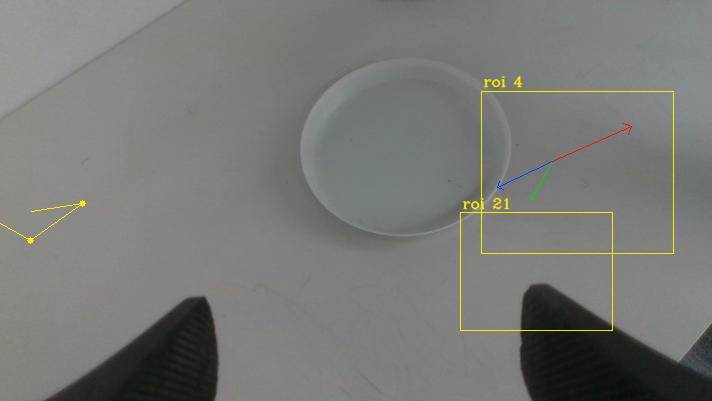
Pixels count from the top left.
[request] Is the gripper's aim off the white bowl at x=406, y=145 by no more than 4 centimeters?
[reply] no
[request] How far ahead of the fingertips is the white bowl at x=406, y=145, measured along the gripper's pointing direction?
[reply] 36.3 centimeters
